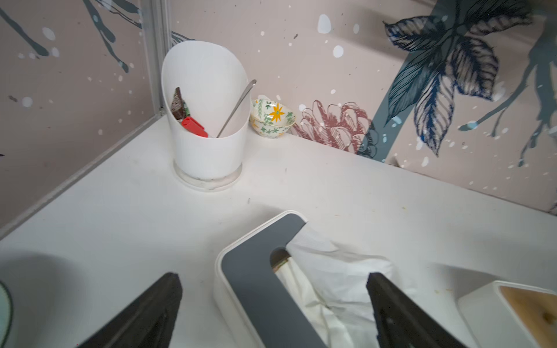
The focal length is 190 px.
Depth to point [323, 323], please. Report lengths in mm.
From where the picture was taken, point [323, 323] is about 182 mm away.
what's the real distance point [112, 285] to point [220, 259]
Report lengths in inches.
The Euclidean distance from point [112, 285] to point [220, 259] measures 5 in.
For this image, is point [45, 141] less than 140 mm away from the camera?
No.
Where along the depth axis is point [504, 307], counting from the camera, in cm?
The distance between the lens and point [504, 307] is 23 cm.
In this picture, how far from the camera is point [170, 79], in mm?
Point [170, 79] has a depth from the camera of 269 mm.
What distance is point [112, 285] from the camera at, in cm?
From the lens, point [112, 285] is about 20 cm away.
